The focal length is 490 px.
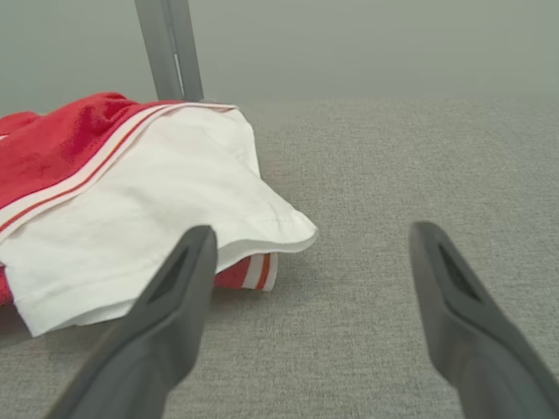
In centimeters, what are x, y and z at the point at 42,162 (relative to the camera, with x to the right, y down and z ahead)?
(-12.2, -2.4, 25.1)

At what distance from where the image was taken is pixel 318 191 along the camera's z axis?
0.311 metres

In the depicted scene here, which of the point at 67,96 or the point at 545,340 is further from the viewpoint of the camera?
the point at 67,96

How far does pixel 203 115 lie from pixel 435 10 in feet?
1.798

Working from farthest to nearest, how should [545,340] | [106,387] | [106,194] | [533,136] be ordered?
1. [533,136]
2. [106,194]
3. [545,340]
4. [106,387]

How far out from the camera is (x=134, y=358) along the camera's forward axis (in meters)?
0.075

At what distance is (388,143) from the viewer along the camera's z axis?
0.365 m

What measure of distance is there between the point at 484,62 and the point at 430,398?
670 millimetres

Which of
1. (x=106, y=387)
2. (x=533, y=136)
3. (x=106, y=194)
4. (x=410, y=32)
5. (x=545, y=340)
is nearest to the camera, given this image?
(x=106, y=387)

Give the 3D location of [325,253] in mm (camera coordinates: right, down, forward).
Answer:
(25, 24, 263)

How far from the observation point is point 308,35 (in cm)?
72.0

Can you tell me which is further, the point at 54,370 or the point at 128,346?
the point at 54,370

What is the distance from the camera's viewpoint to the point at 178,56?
2.439ft

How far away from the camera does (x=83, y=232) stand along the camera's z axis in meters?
0.224

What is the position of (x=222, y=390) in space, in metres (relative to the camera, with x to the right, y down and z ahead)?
(-0.024, 0.075, 0.202)

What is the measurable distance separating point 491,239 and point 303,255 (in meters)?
0.106

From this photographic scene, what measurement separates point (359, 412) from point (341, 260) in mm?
85

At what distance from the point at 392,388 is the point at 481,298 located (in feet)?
0.426

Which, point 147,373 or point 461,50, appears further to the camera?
point 461,50

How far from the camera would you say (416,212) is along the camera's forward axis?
289mm

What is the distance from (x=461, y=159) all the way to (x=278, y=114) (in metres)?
0.160

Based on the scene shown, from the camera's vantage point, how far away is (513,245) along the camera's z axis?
263 mm

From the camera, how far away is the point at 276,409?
0.194m
